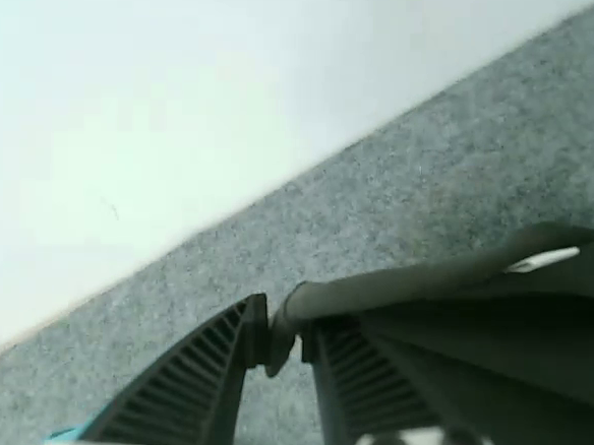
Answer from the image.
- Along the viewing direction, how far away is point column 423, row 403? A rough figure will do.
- 9 centimetres.
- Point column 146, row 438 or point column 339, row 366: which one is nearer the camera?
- Point column 146, row 438.
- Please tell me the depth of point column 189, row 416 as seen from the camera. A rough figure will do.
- 9 centimetres.
